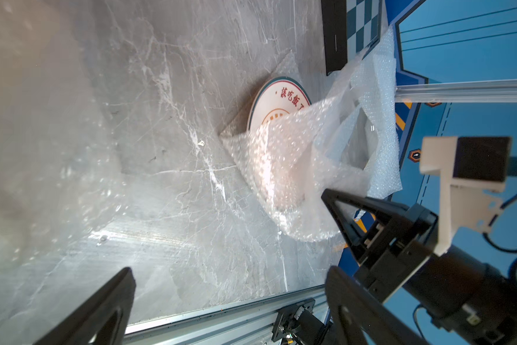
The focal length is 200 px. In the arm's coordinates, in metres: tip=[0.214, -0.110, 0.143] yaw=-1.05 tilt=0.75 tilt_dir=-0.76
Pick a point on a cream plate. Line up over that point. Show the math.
Cream plate: pixel (281, 98)
Where the gripper would land: (141, 194)
Gap right in the picture ~ 0.188 m
Gap up in the picture ~ 0.086 m
Picture right, in the arm's axes = (cos(yaw), sin(yaw)) = (cos(-1.05), sin(-1.05)) = (0.498, -0.867)
Picture up, in the arm's axes = (-sin(yaw), cos(yaw)) = (0.867, 0.498)
Move = gap right * picture right + gap up * picture up = 0.188 * (0.498, -0.867) + 0.086 * (0.867, 0.498) = (0.168, -0.120) m
Goal = tip + move = (0.214, -0.110) + (0.168, -0.120) = (0.382, -0.230) m
Length of the move = sqrt(0.168**2 + (-0.120)**2) = 0.206 m
Lined up already (within 0.02 m)? 0.206 >= 0.02, so no
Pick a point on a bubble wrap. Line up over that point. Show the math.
Bubble wrap: pixel (307, 147)
Where the gripper would land: (141, 194)
Gap right in the picture ~ 0.160 m
Gap up in the picture ~ 0.033 m
Picture right, in the arm's axes = (cos(yaw), sin(yaw)) = (cos(-1.05), sin(-1.05)) = (0.498, -0.867)
Picture up, in the arm's axes = (-sin(yaw), cos(yaw)) = (0.867, 0.498)
Move = gap right * picture right + gap up * picture up = 0.160 * (0.498, -0.867) + 0.033 * (0.867, 0.498) = (0.108, -0.122) m
Goal = tip + move = (0.214, -0.110) + (0.108, -0.122) = (0.322, -0.232) m
Length of the move = sqrt(0.108**2 + (-0.122)**2) = 0.163 m
Lined up already (within 0.02 m)? 0.163 >= 0.02, so no
